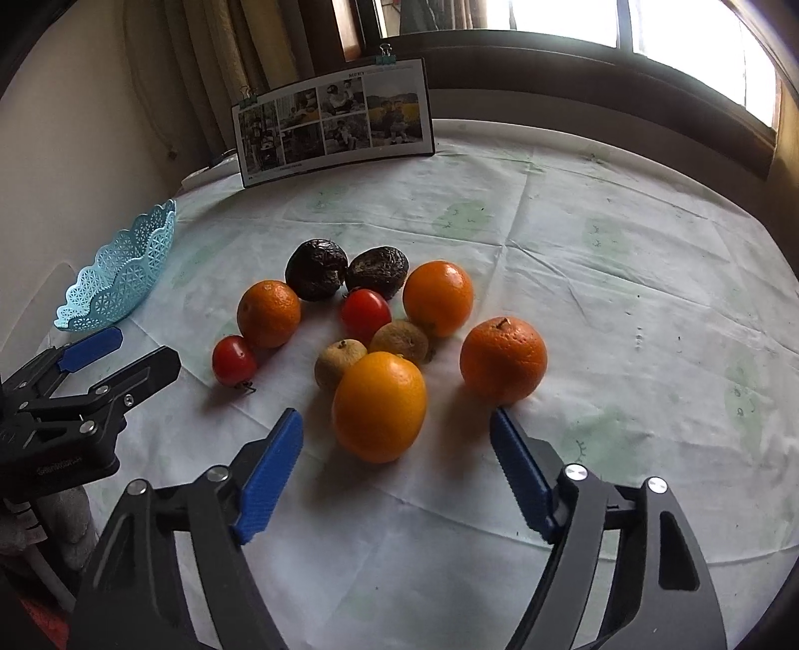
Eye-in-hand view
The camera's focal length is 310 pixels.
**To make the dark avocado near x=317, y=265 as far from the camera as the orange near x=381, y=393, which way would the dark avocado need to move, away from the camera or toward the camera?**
toward the camera

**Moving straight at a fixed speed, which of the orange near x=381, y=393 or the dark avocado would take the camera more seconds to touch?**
the dark avocado

